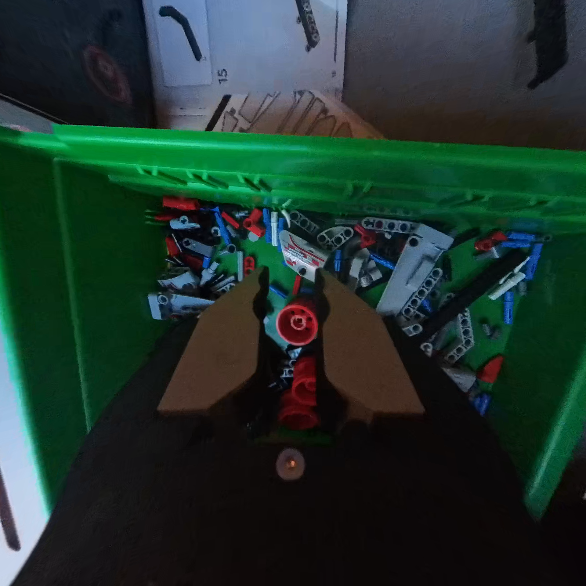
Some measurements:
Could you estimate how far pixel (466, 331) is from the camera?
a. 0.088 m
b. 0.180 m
b. 0.180 m
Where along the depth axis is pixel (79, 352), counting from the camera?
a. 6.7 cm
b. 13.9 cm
b. 13.9 cm
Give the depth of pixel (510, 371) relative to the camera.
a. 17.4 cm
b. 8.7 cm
a. 17.4 cm
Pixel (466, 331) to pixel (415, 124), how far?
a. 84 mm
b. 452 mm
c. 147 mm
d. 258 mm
c. 147 mm
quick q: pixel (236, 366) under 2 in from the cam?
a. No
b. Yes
a. No
